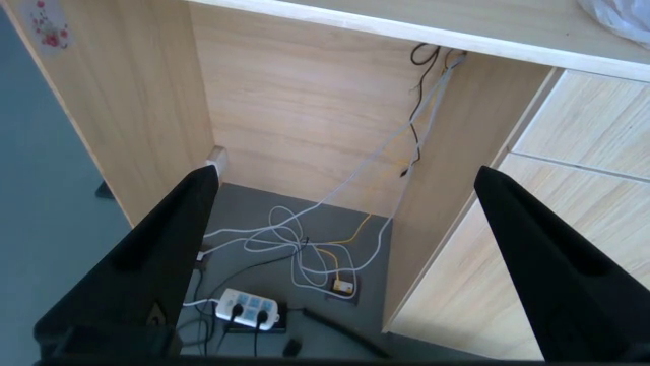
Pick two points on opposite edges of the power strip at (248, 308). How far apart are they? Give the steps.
Physical span ~ 8.7 cm
Opposite edges: (244, 324), (252, 295)
Apparent span = sqrt((252 - 244)**2 + (324 - 295)**2) = 30 px
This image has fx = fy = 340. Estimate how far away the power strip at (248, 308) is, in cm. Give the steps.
Depth = focal length * physical span / apparent span = 340 * 8.7 / 30 = 98.6 cm
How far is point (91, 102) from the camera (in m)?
0.660
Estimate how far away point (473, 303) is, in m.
0.828
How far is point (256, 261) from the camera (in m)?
1.236
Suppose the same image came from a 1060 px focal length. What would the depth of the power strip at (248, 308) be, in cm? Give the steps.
Depth = focal length * physical span / apparent span = 1060 * 8.7 / 30 = 307.4 cm
